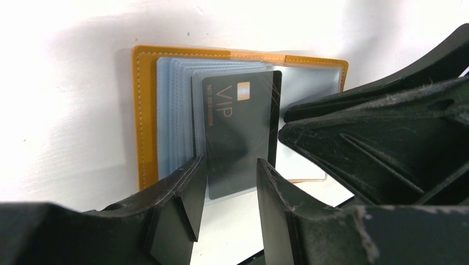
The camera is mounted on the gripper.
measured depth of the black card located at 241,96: 15.0 centimeters
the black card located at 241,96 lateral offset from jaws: right: 0.7 centimeters
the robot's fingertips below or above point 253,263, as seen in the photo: above
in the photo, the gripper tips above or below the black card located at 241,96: below
